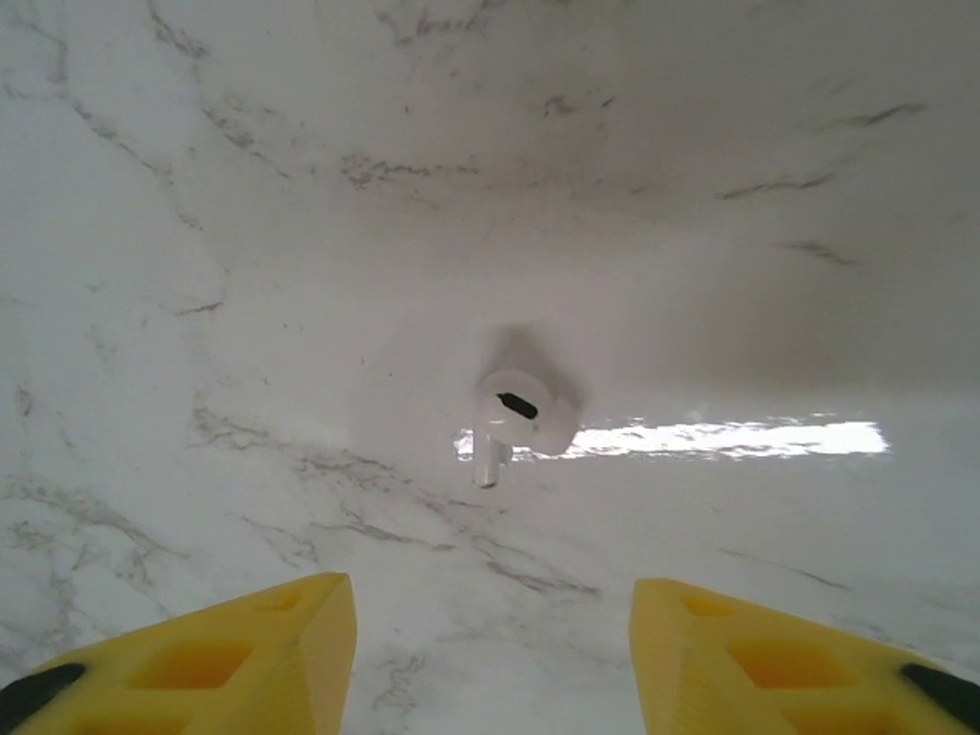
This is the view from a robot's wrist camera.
gap fingertips the white earbud (inches)	1.5
